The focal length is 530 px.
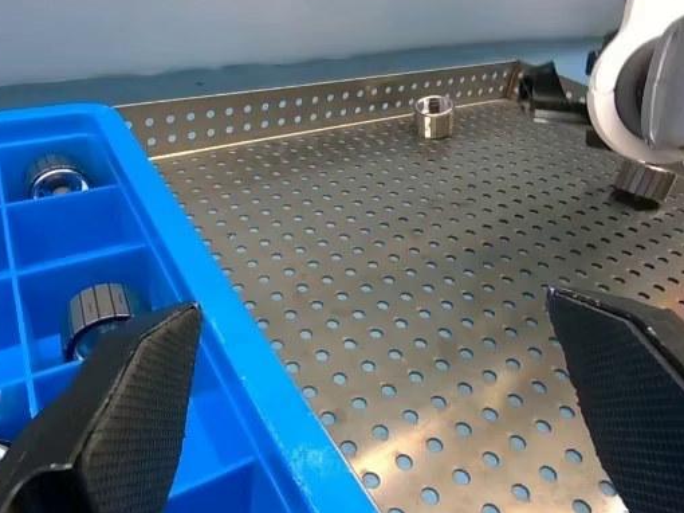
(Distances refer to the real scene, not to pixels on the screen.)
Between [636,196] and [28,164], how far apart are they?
16.66 inches

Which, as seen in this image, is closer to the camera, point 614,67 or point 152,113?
point 614,67

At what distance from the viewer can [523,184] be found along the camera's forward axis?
0.42m

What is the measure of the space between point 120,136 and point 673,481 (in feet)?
0.88

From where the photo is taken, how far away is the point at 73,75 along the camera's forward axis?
1.544 feet

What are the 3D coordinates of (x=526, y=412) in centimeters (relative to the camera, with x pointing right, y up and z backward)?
(8.2, -7.0, -23.8)

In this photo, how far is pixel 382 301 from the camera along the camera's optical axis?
11.47 inches

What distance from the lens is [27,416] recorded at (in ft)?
0.55

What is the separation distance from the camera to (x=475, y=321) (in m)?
0.28

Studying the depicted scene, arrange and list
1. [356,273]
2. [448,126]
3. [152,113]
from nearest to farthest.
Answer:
[356,273]
[152,113]
[448,126]

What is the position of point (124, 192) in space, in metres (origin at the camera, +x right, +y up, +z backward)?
(-0.104, 0.030, -0.247)

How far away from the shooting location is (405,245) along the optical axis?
0.34 meters

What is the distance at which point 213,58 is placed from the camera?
1.752 feet

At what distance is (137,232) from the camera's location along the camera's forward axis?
23.8 cm

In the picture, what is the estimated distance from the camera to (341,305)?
28.4 centimetres

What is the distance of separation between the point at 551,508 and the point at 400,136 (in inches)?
13.56

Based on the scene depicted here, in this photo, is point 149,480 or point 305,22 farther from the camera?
point 305,22

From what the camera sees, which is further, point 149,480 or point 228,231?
point 228,231

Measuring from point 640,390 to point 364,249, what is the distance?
10.05 inches

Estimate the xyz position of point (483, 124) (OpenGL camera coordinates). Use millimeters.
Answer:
(140, 130, -519)

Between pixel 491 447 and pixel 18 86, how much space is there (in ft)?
1.56

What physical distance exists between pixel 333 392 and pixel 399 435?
0.03m

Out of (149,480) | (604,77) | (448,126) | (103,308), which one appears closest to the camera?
(149,480)
